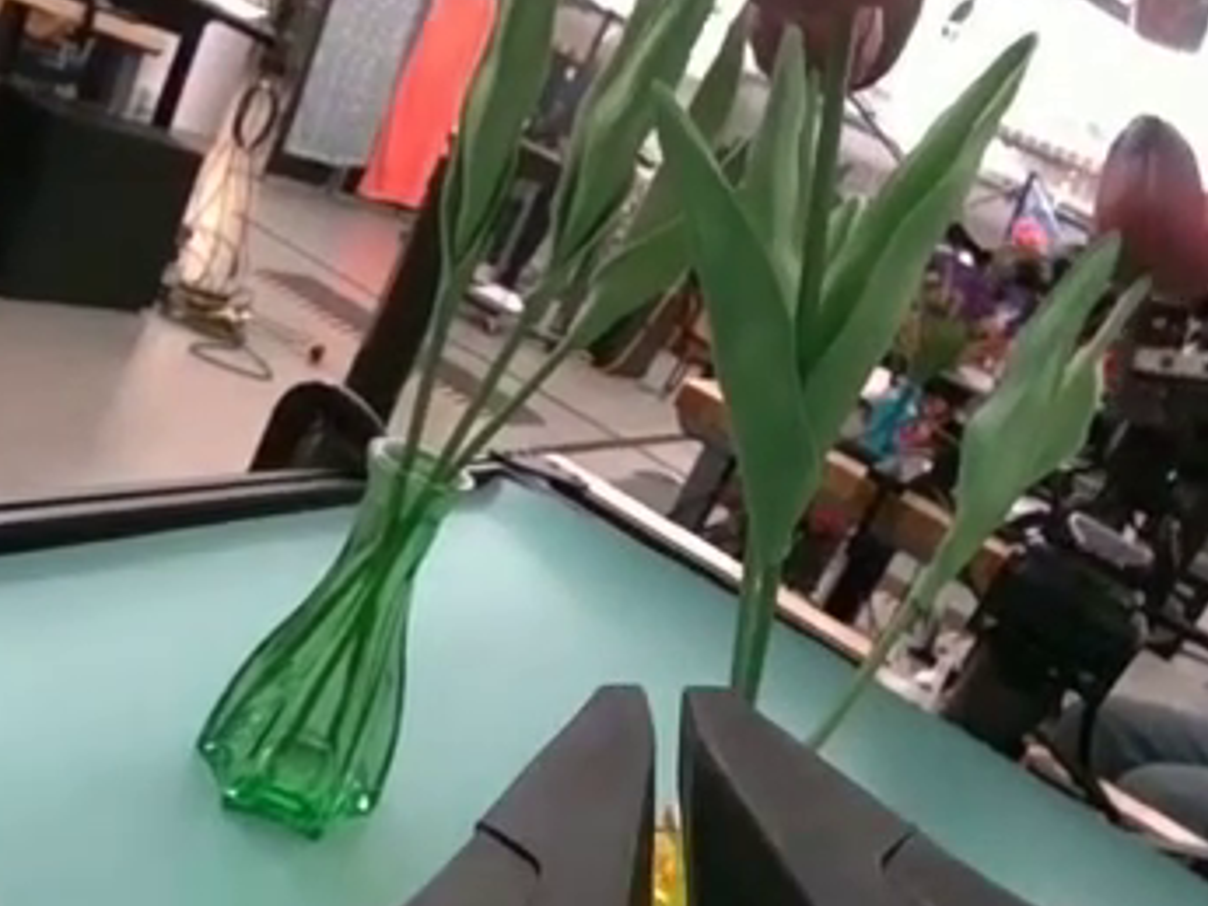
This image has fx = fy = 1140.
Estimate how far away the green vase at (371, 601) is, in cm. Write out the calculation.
Physical size ≈ 13.0 cm
Endpoints: (263, 817), (436, 473)
Apparent size = √((436 - 263)² + (817 - 473)²) = 385 px
Depth = focal length × physical size / apparent size = 1140 × 13.0 / 385 = 38.5 cm
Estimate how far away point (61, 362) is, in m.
3.072
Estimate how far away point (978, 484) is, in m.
0.321
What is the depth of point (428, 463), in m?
0.351
